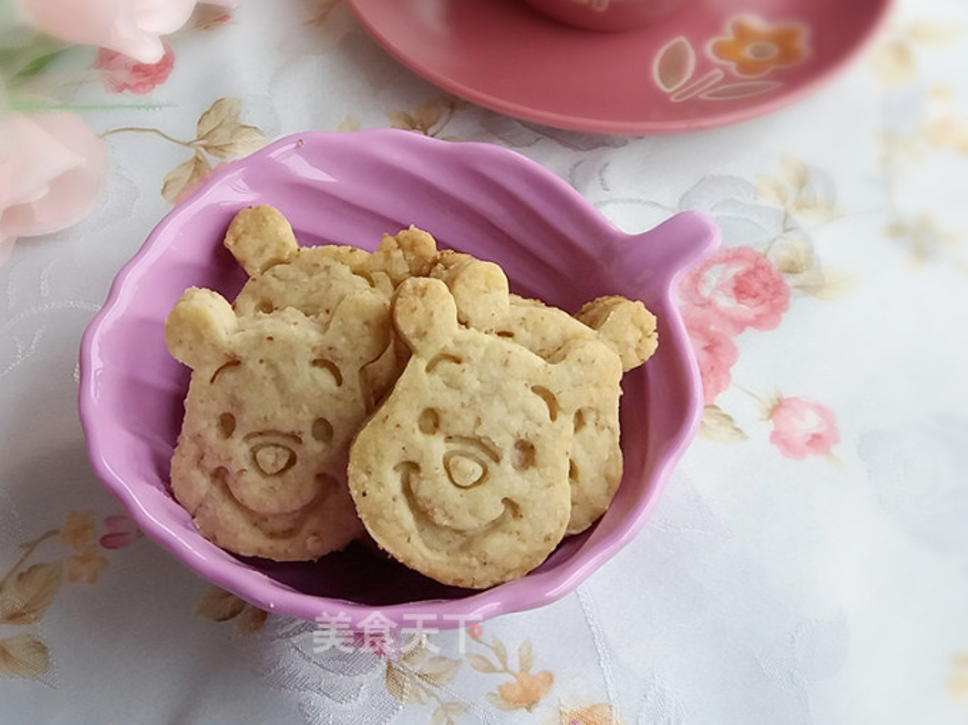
line length the pink saucer at [586, 69] to the bear-shaped cookie at [468, 446]:
5.2 in
Euclidean distance the point at [109, 117] to the purple leaf-shaped dish at [358, 215]:
3.1 in
deeper of the bear-shaped cookie at [468, 446] and the pink saucer at [586, 69]:
the pink saucer
sensor-to-purple leaf-shaped dish at [358, 215] distance:
15.2 in
the point at [838, 395] camera depth:
15.5 in
depth to the point at [99, 248]:
16.2 in
the point at [838, 395] / the point at [722, 76] distance:
3.3 in
